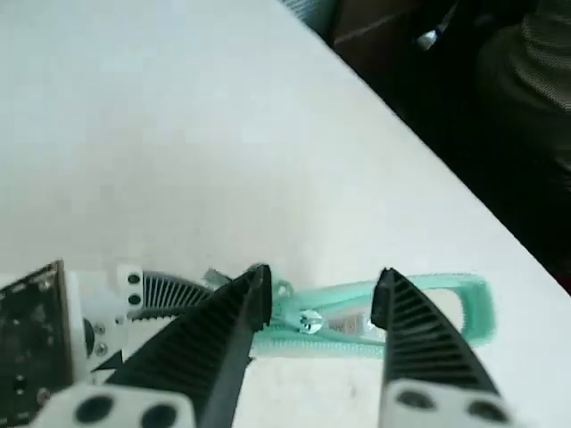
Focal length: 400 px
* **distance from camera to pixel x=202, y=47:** 44.8 centimeters
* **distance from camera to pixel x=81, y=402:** 7.3 centimeters
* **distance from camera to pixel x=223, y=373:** 8.8 centimeters
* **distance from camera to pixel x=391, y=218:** 42.6 centimeters
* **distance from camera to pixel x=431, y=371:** 8.7 centimeters
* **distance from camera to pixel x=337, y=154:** 43.8 centimeters
